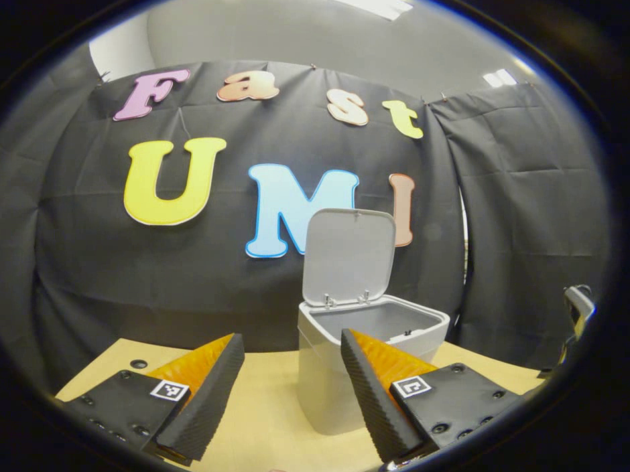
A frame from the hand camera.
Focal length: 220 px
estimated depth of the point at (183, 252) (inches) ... 22
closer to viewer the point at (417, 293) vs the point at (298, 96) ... point at (298, 96)
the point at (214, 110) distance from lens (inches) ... 23
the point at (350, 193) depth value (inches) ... 29
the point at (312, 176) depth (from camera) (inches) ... 28
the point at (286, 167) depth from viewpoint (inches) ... 26
